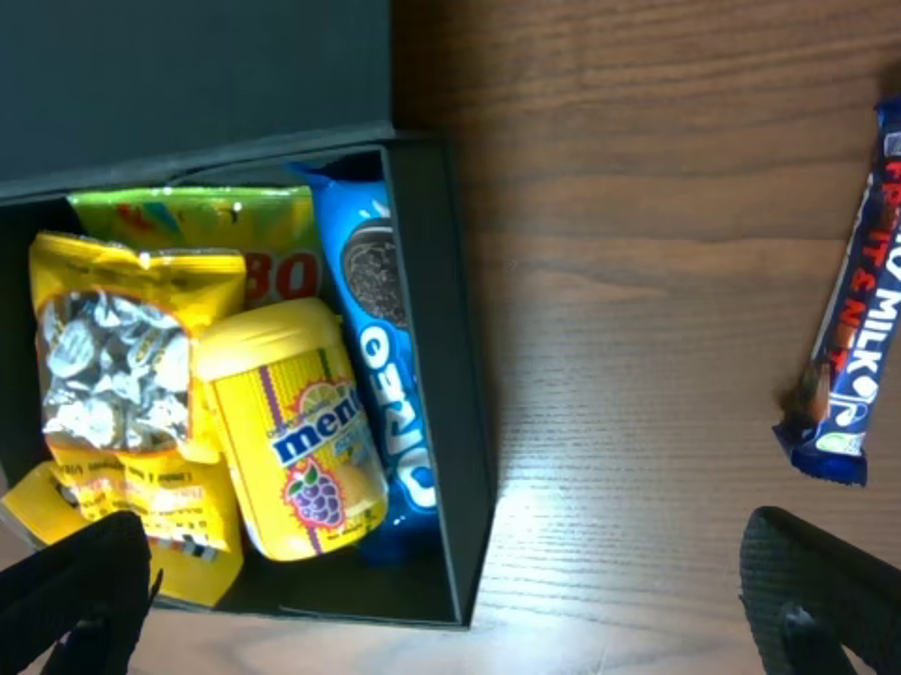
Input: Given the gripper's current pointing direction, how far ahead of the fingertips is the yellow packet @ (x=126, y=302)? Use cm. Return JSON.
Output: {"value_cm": 16.7}
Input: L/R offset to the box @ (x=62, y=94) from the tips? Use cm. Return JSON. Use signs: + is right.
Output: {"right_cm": -13.1}
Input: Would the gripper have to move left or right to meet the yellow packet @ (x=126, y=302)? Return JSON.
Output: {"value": "left"}
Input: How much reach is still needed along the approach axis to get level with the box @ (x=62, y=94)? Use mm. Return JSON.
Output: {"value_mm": 153}
